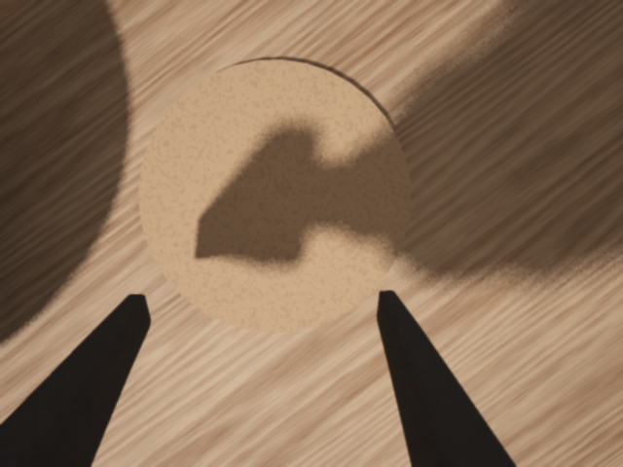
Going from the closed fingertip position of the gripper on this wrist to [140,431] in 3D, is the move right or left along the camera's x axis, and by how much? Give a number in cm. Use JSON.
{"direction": "left", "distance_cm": 5.0}

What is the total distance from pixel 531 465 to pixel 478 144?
0.123 m

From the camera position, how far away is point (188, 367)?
145mm

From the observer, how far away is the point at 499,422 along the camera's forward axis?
0.149 m

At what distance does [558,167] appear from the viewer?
143 millimetres

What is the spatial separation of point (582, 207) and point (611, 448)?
0.304ft

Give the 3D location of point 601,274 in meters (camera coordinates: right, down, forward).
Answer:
(0.107, 0.015, 0.146)

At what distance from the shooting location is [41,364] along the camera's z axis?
0.144m

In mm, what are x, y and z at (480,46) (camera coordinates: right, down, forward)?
(60, -66, 140)

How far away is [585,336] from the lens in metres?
0.148

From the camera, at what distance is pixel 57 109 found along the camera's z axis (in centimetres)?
13.8

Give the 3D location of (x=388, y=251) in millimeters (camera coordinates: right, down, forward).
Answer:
(27, 6, 140)

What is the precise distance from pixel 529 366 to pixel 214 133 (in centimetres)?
14.2

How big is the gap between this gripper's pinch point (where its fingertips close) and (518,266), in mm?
96

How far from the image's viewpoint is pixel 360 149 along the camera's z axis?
0.450 feet

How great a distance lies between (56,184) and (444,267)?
5.56 inches

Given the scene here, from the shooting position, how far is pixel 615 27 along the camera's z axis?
140 mm

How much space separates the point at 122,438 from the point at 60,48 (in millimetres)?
141

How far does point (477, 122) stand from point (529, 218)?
0.040 metres

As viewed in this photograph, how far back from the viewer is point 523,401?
14.9cm

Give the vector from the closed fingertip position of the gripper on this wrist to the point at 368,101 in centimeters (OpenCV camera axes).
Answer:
(3.3, -6.6, 2.4)

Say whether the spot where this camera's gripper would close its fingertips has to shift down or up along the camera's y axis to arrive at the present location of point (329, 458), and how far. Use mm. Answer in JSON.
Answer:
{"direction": "down", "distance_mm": 64}
